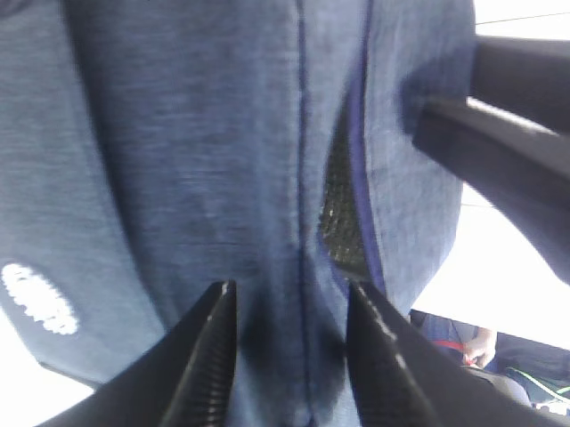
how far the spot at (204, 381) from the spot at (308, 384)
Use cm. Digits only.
4.1

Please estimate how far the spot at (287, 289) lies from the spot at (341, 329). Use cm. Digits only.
2.3

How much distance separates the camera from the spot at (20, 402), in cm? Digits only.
23.0

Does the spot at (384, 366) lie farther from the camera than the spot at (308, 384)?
no

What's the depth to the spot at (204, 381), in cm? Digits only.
8.2

